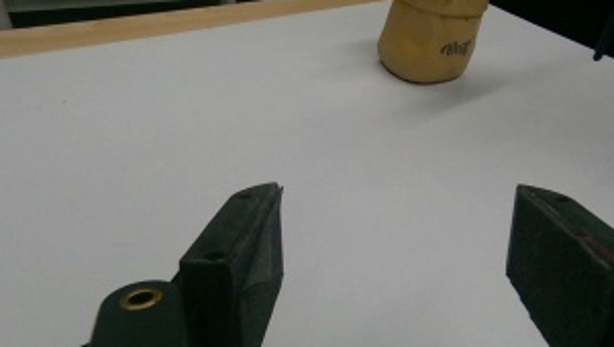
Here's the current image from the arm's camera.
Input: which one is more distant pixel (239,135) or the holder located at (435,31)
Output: The holder located at (435,31).
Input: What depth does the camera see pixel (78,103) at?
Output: ~12.0 inches.
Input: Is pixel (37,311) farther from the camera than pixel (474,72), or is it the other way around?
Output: Pixel (474,72).
